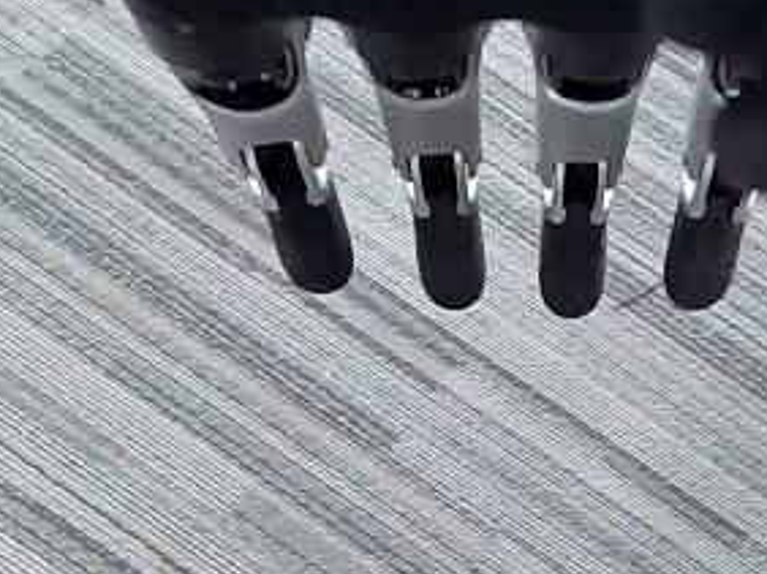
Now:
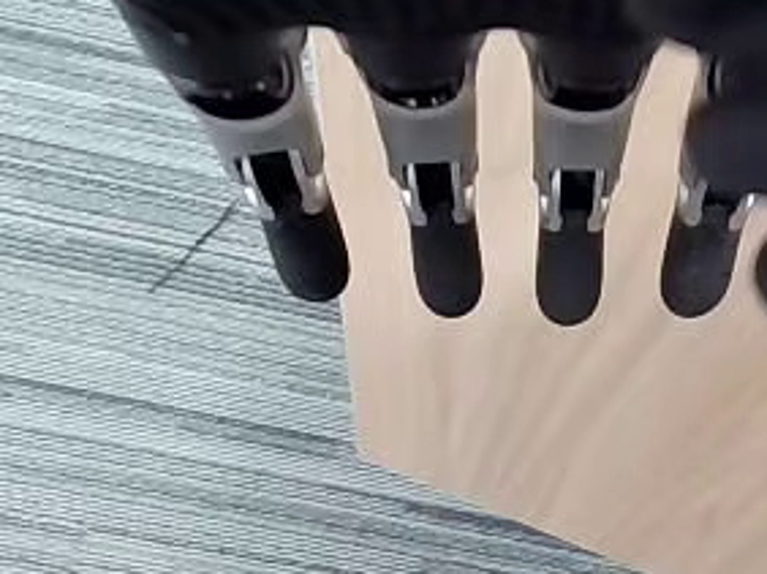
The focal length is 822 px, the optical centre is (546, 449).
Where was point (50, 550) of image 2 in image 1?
[461, 538]
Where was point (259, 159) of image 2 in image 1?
on the gripper
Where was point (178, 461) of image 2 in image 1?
[594, 494]
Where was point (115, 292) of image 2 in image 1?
hidden
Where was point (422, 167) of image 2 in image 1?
on the gripper
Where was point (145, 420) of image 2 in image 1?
[575, 440]
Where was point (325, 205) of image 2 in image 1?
on the gripper
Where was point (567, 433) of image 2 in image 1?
out of view
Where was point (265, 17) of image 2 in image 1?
on the gripper
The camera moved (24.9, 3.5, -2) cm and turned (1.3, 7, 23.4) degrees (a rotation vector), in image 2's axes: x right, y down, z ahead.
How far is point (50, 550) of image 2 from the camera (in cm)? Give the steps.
Same point in image 1: (461, 538)
Lens distortion: small
Without the rotation = (461, 538) rotated by (-1.3, -7, -23.4) degrees = (408, 606)
Parallax in x = 408 - 50 = 358 px
Pixels from centre = 408 - 546 = -138 px
Depth = (focal length × move right - pixels from centre × move ahead) / parallax = (822 × 24.9 - (-138) × (-2)) / 358 = (20467.8 - 276) / 358 = 20191.8 / 358 = 56.4 cm
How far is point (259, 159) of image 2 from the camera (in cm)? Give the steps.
Same point in image 1: it moves with the camera, so can't triangulate
Estimated depth ≈ 13.9 cm
